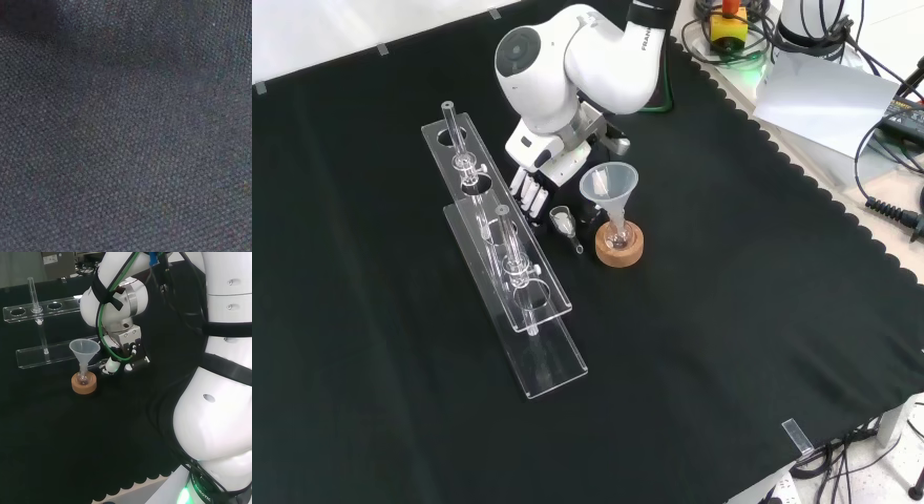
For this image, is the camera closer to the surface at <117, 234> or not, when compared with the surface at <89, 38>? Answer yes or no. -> yes
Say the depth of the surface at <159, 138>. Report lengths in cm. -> approximately 10.9 cm
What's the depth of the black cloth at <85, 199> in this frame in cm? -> approximately 10.1 cm
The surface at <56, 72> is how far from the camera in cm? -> approximately 11.5 cm
